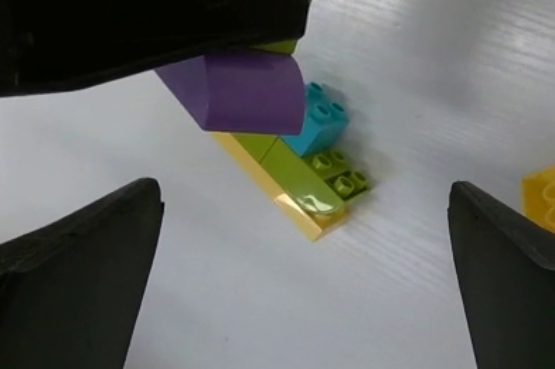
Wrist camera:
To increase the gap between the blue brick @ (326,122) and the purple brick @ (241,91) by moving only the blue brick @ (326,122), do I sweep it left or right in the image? Right.
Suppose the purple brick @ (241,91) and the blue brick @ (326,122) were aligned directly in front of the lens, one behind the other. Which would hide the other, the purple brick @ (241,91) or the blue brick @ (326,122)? The purple brick.
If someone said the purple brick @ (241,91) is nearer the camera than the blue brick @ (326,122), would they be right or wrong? Right.
